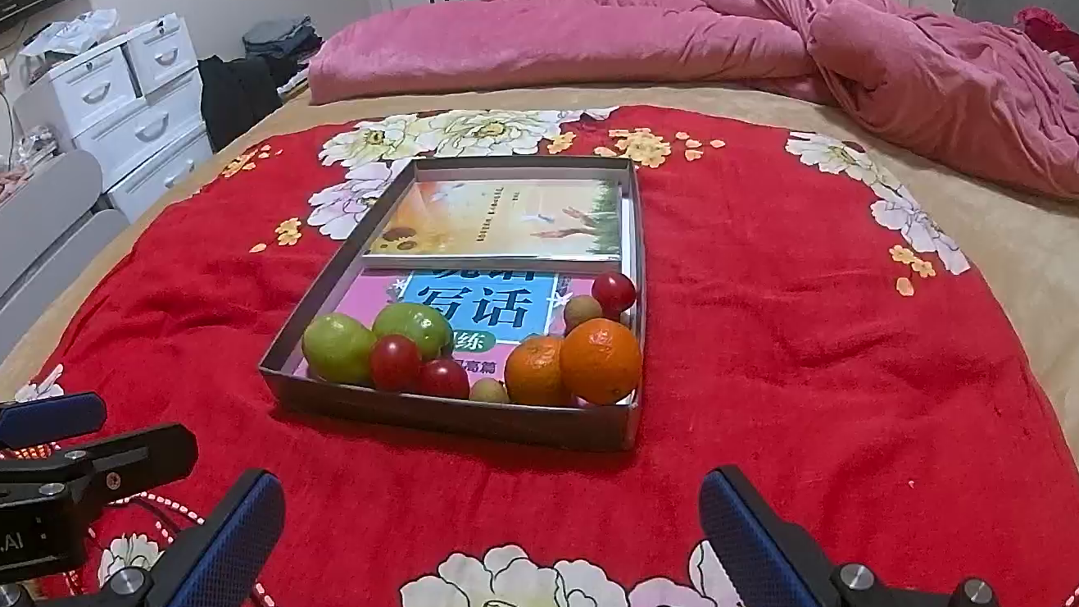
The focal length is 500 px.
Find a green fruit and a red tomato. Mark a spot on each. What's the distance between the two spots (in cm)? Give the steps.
Green fruit: at (334, 345), depth ≈ 26.8 cm
Red tomato: at (393, 360), depth ≈ 26.1 cm
Offset across the image ≈ 3.6 cm
Depth offset = 26.8 − 26.1 = 0.7 cm
Total distance = √(offset across the image² + depth offset²) = √(3.6² + 0.7²) = 3.7 cm
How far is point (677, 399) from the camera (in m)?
0.270
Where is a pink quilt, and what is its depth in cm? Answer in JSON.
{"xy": [689, 30], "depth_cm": 68.5}
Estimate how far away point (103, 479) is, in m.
0.104
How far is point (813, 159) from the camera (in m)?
0.438
